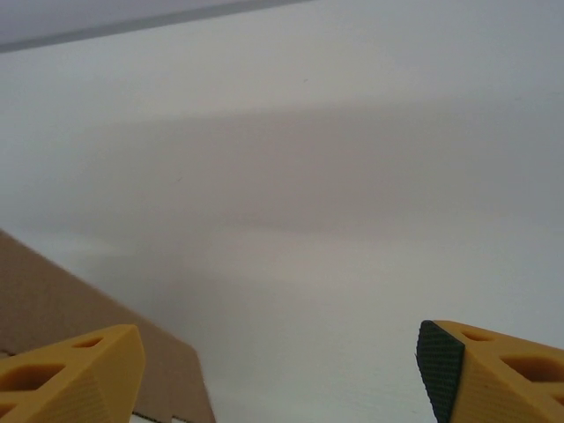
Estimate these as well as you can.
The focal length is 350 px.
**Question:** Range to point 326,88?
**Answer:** 348 millimetres

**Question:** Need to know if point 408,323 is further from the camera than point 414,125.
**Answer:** Nope

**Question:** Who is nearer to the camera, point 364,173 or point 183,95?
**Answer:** Point 364,173

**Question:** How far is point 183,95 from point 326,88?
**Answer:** 170 millimetres

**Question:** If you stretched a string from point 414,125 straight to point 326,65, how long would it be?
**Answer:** 117 millimetres

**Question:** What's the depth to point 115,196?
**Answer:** 374 millimetres

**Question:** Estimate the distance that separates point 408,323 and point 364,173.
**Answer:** 129 millimetres

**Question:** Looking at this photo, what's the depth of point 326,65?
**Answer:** 359 millimetres

